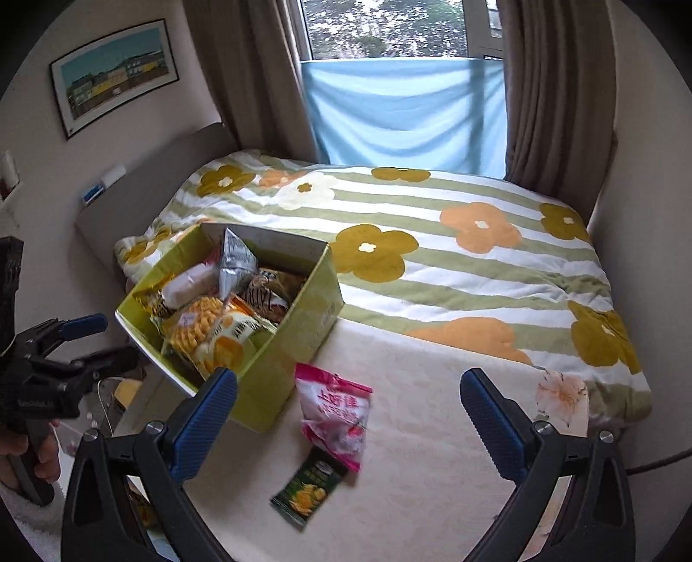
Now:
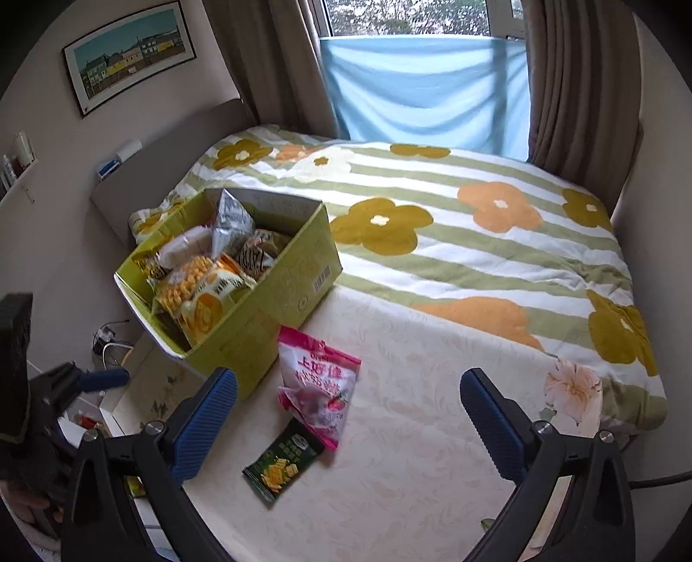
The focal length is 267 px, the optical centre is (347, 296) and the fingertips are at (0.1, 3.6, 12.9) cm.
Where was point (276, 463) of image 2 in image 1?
[304, 489]
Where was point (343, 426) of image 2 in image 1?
[363, 449]
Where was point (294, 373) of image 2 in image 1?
[316, 407]
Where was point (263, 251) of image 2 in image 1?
[270, 291]
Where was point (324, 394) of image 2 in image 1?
[344, 423]
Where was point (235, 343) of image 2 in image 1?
[260, 385]
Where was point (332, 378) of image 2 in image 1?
[349, 407]
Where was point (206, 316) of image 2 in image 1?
[227, 359]
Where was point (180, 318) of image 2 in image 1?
[196, 360]
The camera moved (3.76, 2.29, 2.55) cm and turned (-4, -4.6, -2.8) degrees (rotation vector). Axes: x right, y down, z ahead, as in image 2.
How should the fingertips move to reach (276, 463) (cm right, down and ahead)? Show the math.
Same point in image 1: (304, 489)
Lens distortion: large, but it mostly cancels out here
Without the rotation = (304, 489) rotated by (4, 4.6, 2.8) degrees = (319, 458)
Parallax in x = 319 - 276 = 43 px
Pixels from centre = 319 - 347 = -28 px
Depth = (focal length * move right - pixels from centre * move ahead) / parallax = (267 * 3.76 - (-28) * 2.55) / 43 = (1003.92 - (-71.4)) / 43 = 1075.32 / 43 = 25.0 cm
Right of the camera ~ -7.9 cm
Down from the camera ~ 18.7 cm
Offset = (right, down, depth) - fingertips = (-7.9, 18.7, 25.0) - (0.1, 3.6, 12.9) = (-8.0, 15.1, 12.1) cm
Between the fingers? no
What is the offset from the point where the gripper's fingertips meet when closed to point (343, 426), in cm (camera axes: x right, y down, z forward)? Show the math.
Same point in image 1: (363, 449)
Lens distortion: large, but it mostly cancels out here
Without the rotation = (363, 449) rotated by (4, 4.6, 2.8) degrees = (377, 427)
Parallax in x = 377 - 343 = 34 px
Pixels from centre = 377 - 347 = 30 px
Depth = (focal length * move right - pixels from centre * move ahead) / parallax = (267 * 3.76 - 30 * 2.55) / 34 = (1003.92 - 76.5) / 34 = 927.42 / 34 = 27.3 cm
Right of the camera ~ -0.4 cm
Down from the camera ~ 14.5 cm
Offset = (right, down, depth) - fingertips = (-0.4, 14.5, 27.3) - (0.1, 3.6, 12.9) = (-0.5, 10.9, 14.4) cm
Between the fingers? no
